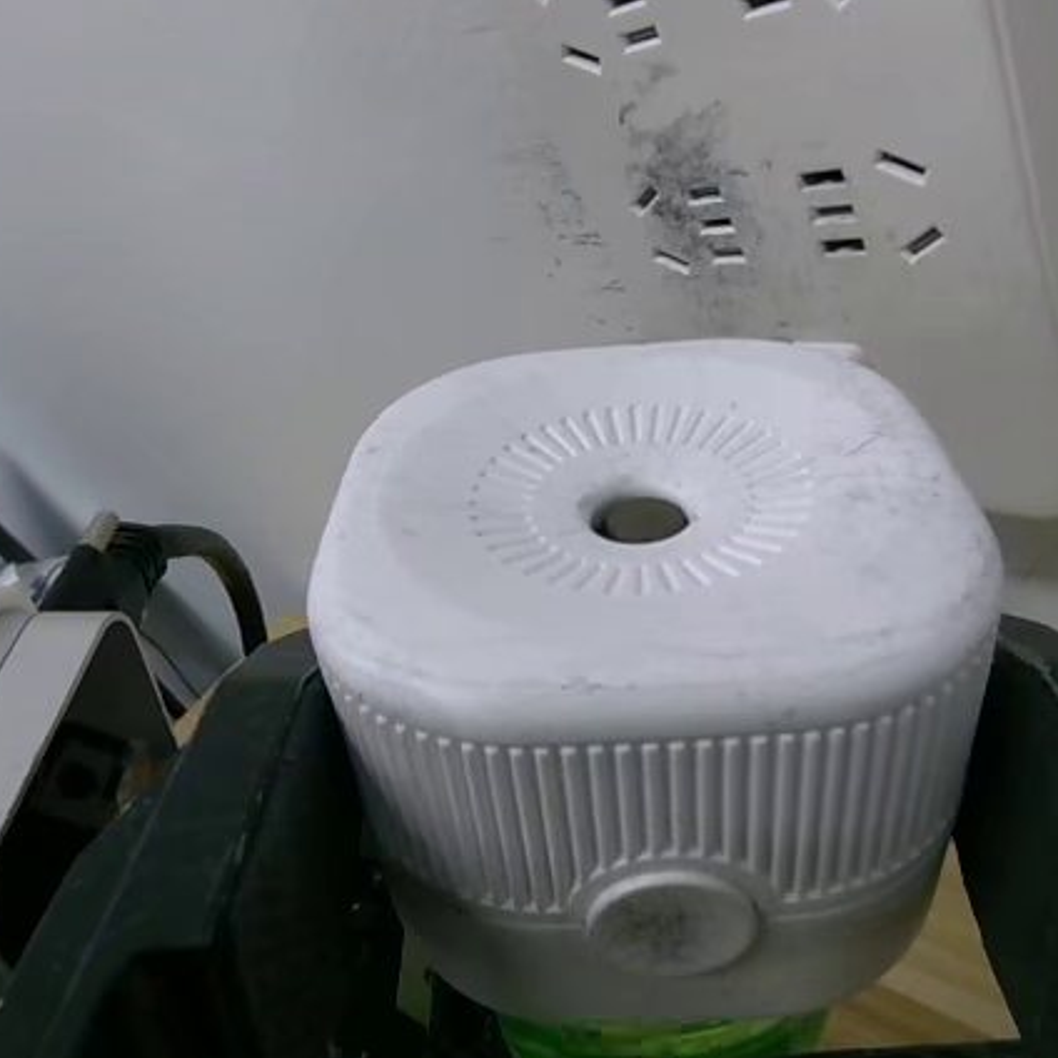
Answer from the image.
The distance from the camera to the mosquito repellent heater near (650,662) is 0.067 m.
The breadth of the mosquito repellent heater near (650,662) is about 0.053 m.
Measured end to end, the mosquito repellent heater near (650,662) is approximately 0.074 m.
